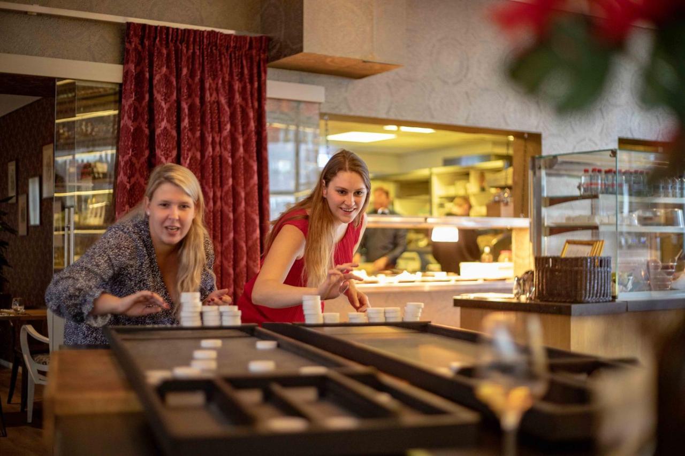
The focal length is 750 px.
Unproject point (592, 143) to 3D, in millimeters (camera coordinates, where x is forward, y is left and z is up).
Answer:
(7051, -2358, 799)

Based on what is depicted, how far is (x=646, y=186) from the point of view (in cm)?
134

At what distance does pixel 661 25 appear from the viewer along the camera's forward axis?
98 centimetres

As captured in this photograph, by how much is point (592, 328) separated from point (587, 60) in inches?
134

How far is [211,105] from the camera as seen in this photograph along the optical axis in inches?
201

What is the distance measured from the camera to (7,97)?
8.87 meters

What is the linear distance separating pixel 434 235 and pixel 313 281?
10.1 ft

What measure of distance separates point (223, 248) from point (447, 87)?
2408 mm

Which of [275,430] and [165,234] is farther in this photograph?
[165,234]

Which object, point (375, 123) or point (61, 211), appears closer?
point (61, 211)

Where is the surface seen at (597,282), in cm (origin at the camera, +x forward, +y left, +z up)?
(408, -139, -30)

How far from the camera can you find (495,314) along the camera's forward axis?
4.36m

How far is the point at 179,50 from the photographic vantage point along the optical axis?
5016mm

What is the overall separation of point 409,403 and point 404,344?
795 millimetres

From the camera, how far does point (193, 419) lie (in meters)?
1.26

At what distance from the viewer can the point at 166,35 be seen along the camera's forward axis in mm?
4980

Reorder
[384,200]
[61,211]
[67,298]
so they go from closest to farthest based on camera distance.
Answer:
[67,298] → [61,211] → [384,200]

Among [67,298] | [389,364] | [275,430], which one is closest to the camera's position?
[275,430]

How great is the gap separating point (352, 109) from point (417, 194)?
5.33m

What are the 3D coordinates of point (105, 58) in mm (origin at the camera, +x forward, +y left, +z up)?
(4863, 1543, 1105)

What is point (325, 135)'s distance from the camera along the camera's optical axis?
5637 millimetres

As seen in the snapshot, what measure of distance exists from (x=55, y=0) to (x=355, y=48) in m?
1.97

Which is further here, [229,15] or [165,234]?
[229,15]
